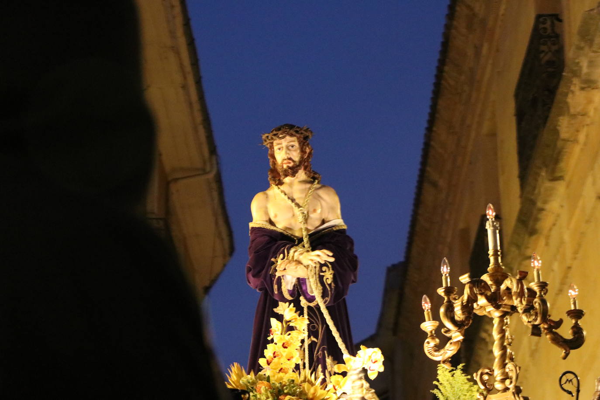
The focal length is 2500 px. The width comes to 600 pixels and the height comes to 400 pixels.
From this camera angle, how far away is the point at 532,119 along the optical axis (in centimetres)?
2362

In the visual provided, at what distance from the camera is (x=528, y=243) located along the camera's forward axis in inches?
898

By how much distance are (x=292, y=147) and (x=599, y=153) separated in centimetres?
399

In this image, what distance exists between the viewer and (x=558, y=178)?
21.0m

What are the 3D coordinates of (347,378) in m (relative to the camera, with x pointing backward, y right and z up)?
(-10.62, 0.20, -0.76)

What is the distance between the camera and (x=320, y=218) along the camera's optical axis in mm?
14711

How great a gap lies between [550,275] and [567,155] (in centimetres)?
166

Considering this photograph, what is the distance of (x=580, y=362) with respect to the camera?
19.3m

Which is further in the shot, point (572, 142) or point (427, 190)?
point (427, 190)

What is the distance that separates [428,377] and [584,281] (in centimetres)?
2106

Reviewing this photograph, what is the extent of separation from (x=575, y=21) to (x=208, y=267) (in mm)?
15706

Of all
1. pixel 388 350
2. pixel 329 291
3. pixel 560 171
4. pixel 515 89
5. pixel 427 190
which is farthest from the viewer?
pixel 388 350

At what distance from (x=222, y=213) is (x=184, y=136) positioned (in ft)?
15.7

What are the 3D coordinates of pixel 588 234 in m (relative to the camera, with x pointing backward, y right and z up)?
(-19.31, 2.23, -0.27)

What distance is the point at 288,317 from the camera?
40.1 feet

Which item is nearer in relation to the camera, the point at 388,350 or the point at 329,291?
the point at 329,291

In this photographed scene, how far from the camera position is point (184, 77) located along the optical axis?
2789cm

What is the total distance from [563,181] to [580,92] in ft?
8.03

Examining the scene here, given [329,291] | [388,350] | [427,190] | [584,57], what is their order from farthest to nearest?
[388,350] → [427,190] → [584,57] → [329,291]

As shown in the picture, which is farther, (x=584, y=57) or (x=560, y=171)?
(x=560, y=171)

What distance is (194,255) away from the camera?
35.6 metres

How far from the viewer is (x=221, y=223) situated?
35.2 metres

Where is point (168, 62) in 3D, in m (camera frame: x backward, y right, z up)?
(-27.27, -1.44, 1.50)
